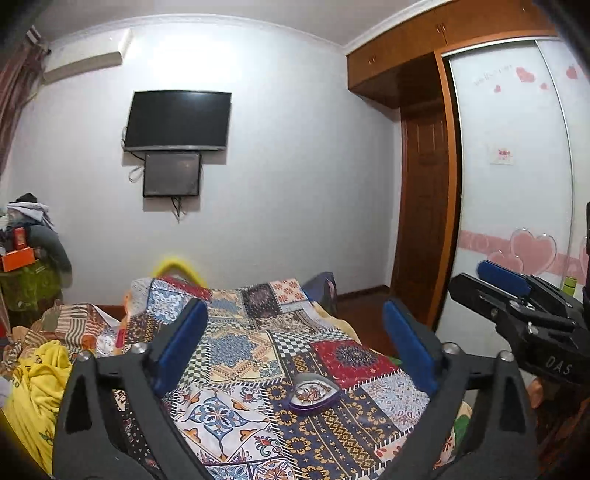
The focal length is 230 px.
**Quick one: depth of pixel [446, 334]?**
106.8 cm

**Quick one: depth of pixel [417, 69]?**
116.1 cm

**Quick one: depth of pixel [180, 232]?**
141.8 cm

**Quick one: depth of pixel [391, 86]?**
155.3 cm

